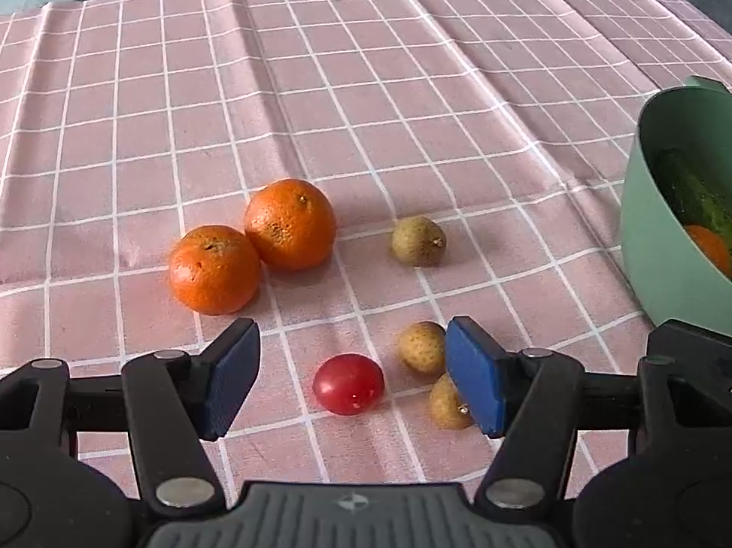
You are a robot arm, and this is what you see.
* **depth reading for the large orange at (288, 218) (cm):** 26
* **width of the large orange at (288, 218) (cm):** 4
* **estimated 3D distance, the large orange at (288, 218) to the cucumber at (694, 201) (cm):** 23
